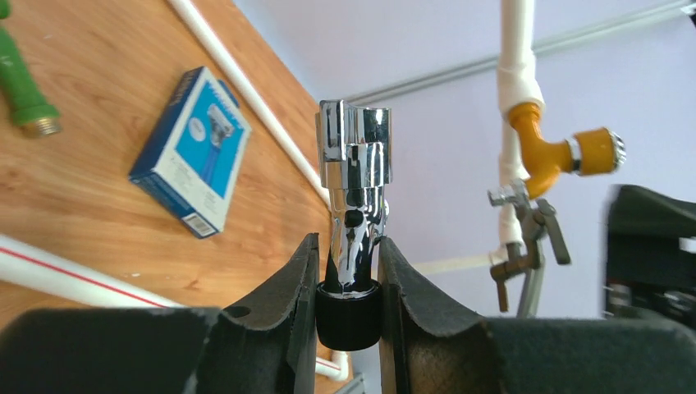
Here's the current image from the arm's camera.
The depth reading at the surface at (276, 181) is 651 mm.
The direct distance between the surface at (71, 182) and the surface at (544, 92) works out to 981 mm.
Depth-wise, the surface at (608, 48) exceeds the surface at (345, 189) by 763 mm.
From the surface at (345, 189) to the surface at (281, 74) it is 741 mm.
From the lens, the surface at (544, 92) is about 901 mm away.
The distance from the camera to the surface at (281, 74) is 784 mm.
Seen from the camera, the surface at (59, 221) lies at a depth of 277 mm.
